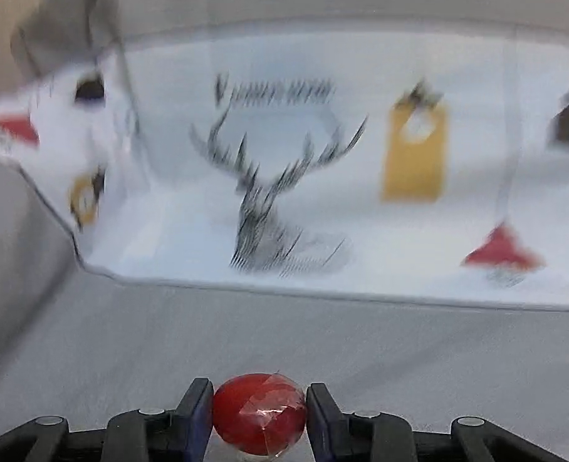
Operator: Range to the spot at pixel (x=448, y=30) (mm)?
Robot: about 431 mm
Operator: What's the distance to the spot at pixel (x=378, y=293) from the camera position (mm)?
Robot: about 426 mm
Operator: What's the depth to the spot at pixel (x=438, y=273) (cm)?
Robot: about 43.6 cm
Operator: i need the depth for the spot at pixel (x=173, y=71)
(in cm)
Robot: about 50.7 cm
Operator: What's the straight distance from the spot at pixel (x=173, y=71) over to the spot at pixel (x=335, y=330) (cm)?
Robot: about 33.9 cm
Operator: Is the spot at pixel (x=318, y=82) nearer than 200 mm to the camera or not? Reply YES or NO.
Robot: NO
